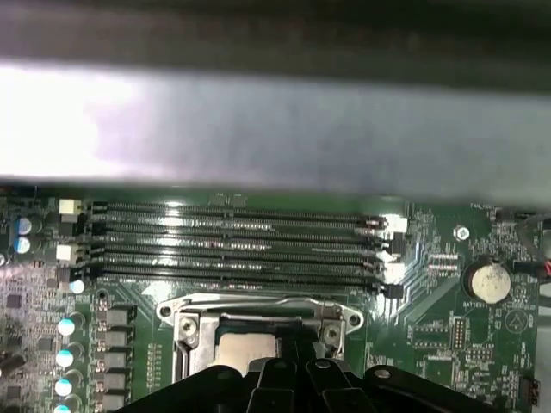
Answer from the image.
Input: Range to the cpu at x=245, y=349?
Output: 6 inches
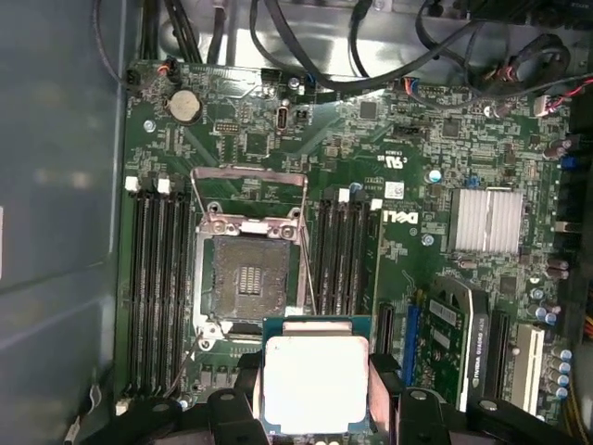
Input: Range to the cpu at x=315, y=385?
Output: 6 inches
